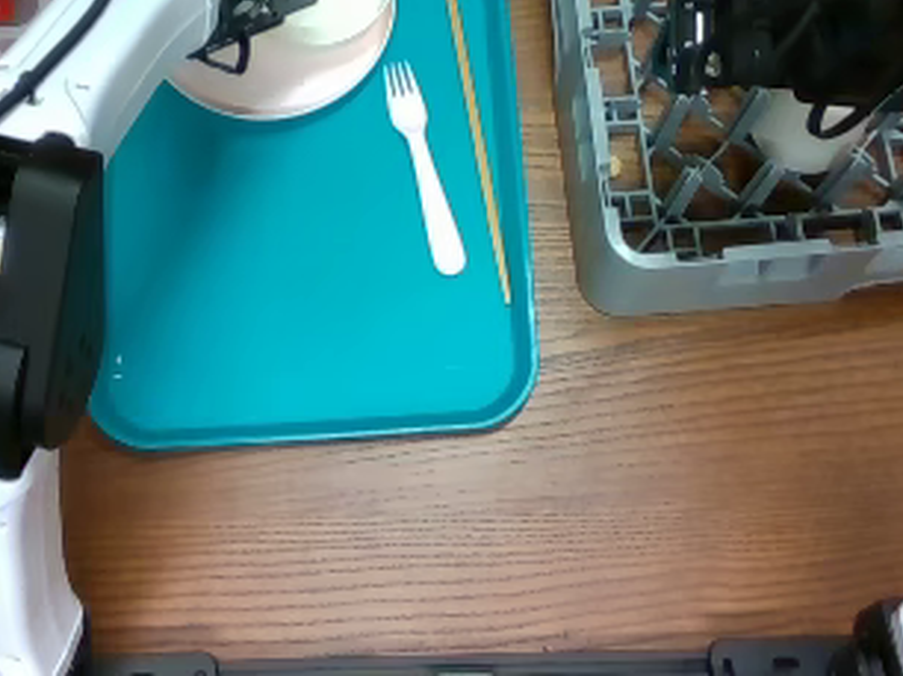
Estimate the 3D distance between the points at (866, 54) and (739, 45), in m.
0.07
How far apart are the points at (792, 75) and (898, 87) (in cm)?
6.3
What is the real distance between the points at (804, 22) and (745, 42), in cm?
3.5
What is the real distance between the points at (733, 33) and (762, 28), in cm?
1.8
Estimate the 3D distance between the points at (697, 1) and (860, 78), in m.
0.09
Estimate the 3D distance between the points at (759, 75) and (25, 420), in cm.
40.1
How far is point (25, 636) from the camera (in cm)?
62.9
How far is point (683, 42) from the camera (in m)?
0.71
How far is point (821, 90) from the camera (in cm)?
70.1
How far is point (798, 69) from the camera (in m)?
0.69
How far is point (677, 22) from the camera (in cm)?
71.1
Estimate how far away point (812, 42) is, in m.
0.67
